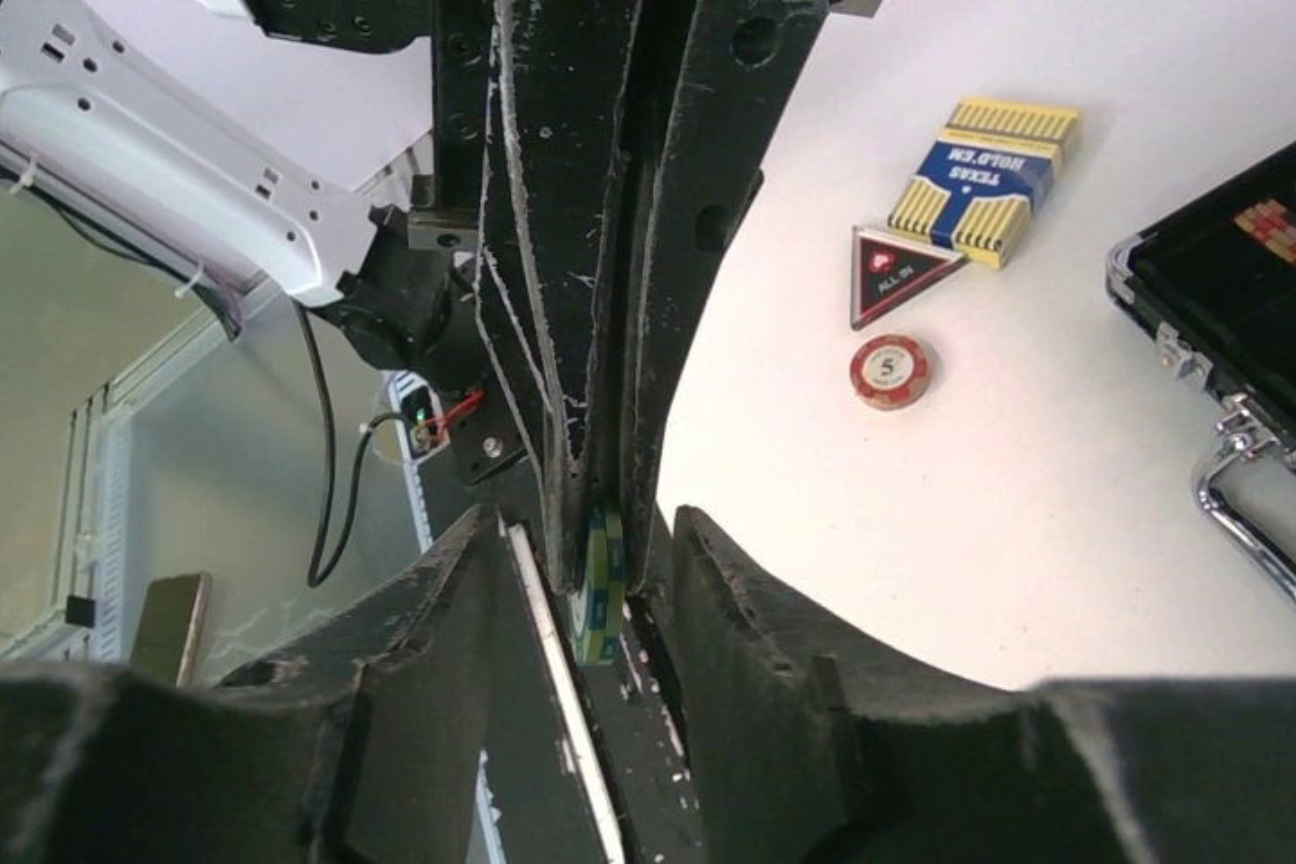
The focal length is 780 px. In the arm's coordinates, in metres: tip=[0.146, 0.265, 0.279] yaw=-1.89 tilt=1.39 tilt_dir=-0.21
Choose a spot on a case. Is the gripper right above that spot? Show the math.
Case: at (1232, 310)
Going straight down, the gripper lands at: (617, 537)
Gap right in the picture ≈ 0.171 m
Gap up in the picture ≈ 0.143 m
Picture right, in the arm's axes = (cos(yaw), sin(yaw)) = (cos(-1.89), sin(-1.89)) = (-0.314, -0.949)
Picture up, in the arm's axes = (-sin(yaw), cos(yaw)) = (0.949, -0.314)
Move = gap right × picture right + gap up × picture up = 0.171 × (-0.314, -0.949) + 0.143 × (0.949, -0.314) = (0.082, -0.207) m
Target = tip + move = (0.146, 0.265) + (0.082, -0.207) = (0.228, 0.058) m
Length of the move = √(0.082² + (-0.207)²) = 0.223 m
Lined up (within 0.02 m)? 0.223 ≥ 0.02, so no
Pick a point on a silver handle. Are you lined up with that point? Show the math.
Silver handle: at (1248, 440)
Going straight down, the gripper lands at: (617, 537)
Gap right in the picture ≈ 0.163 m
Gap up in the picture ≈ 0.091 m
Picture right, in the arm's axes = (cos(yaw), sin(yaw)) = (cos(-1.89), sin(-1.89)) = (-0.314, -0.949)
Picture up, in the arm's axes = (-sin(yaw), cos(yaw)) = (0.949, -0.314)
Move = gap right × picture right + gap up × picture up = 0.163 × (-0.314, -0.949) + 0.091 × (0.949, -0.314) = (0.035, -0.183) m
Target = tip + move = (0.146, 0.265) + (0.035, -0.183) = (0.181, 0.082) m
Length of the move = √(0.035² + (-0.183)²) = 0.186 m
Lined up (within 0.02 m)? 0.186 ≥ 0.02, so no
